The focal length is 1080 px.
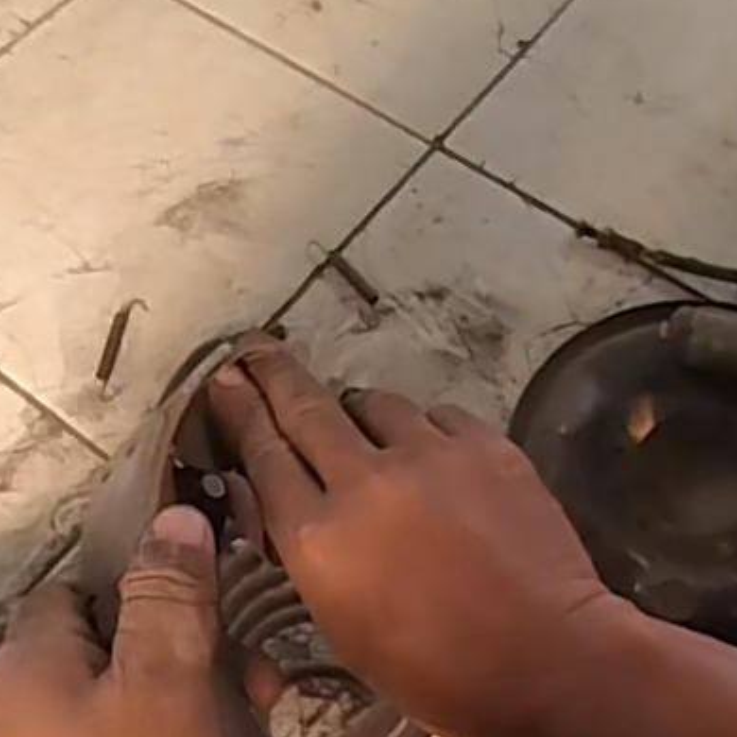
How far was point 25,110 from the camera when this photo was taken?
98.1 centimetres

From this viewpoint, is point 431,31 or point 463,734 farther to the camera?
point 431,31

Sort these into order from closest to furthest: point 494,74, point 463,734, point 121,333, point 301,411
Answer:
point 463,734
point 301,411
point 121,333
point 494,74

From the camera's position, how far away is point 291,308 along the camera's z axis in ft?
2.911

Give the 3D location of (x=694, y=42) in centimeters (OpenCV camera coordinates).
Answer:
(31.5, -31.6, 105.6)

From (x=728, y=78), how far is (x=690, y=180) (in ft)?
0.436

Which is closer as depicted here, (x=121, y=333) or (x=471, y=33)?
(x=121, y=333)

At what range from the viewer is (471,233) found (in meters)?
0.929

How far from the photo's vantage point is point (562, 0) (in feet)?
3.420

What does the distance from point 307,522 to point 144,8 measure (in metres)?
0.848

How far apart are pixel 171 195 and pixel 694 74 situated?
504 millimetres

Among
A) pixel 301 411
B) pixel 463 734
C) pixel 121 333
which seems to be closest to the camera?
pixel 463 734

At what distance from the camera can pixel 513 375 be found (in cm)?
86.5

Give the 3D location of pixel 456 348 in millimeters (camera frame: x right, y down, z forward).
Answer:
(71, -16, 872)

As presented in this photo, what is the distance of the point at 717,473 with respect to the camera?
31.11 inches

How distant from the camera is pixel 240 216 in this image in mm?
930

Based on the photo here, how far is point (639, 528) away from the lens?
76.4 centimetres

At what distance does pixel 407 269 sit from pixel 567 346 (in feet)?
0.495

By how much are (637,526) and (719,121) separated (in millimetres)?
412

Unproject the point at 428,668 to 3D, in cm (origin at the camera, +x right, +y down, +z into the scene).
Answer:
(1.6, 8.3, 29.9)

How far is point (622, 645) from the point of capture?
11.88 inches

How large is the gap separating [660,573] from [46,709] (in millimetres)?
564

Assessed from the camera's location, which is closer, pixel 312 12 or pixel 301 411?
pixel 301 411
